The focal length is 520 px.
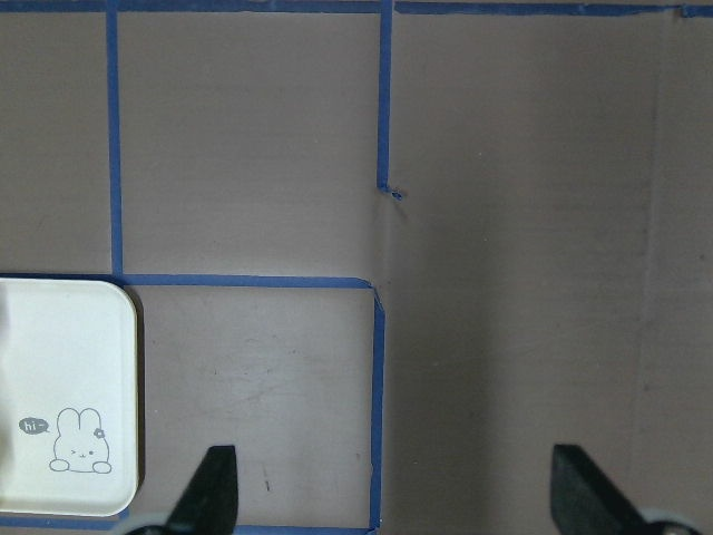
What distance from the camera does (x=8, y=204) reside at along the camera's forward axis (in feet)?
1.54

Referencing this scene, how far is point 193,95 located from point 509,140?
0.28 metres

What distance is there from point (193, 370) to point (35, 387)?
5.94 inches

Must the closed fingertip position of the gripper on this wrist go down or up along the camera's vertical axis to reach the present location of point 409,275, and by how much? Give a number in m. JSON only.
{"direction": "up", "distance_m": 0.052}

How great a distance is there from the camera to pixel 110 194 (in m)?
0.47

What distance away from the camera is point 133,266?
1.553 ft

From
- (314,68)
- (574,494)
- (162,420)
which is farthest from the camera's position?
(162,420)

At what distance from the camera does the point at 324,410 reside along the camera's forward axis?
1.582 feet

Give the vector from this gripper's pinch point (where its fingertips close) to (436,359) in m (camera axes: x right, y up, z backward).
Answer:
(0.058, -0.025, -0.315)

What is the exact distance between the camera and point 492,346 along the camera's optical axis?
473mm

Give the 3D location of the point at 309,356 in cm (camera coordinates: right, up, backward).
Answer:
(-4.6, -8.0, -47.8)

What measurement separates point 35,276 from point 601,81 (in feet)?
1.77

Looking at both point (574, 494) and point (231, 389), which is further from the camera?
point (231, 389)

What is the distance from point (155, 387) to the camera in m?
0.48

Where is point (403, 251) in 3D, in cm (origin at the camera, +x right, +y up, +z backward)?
(4.0, 1.7, -46.7)

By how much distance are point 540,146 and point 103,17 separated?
40.2 centimetres

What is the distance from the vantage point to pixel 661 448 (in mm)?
479

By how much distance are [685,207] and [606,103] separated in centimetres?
11.7

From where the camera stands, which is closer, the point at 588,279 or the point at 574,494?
the point at 574,494

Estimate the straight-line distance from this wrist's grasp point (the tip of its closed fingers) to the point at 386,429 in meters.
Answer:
0.34

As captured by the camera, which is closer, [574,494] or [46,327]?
[574,494]

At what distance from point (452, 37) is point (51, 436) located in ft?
1.71

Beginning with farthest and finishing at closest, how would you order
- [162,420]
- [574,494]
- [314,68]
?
1. [162,420]
2. [314,68]
3. [574,494]

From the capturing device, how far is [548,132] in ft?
1.49

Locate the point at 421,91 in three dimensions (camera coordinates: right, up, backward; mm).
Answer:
(55, 156, -454)

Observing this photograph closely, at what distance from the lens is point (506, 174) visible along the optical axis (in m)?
0.46

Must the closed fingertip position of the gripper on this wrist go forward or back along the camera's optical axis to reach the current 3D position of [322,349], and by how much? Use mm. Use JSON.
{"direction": "forward", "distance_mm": 317}
